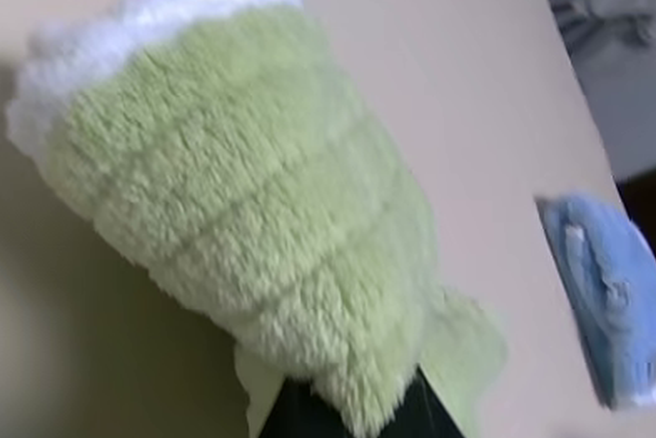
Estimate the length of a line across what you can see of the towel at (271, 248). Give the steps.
Actual size ≈ 7.3 cm
Edges: (117, 7), (384, 423)
Size in the image = √((384 - 117)² + (423 - 7)²) = 494 px
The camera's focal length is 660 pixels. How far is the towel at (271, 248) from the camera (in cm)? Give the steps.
Distance = focal length · actual size / size in the image = 660 · 7.3 / 494 = 9.8 cm
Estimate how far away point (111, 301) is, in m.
0.164
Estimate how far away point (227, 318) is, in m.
0.096
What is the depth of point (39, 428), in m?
0.141
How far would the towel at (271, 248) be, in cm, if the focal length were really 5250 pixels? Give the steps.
Distance = focal length · actual size / size in the image = 5250 · 7.3 / 494 = 77.6 cm
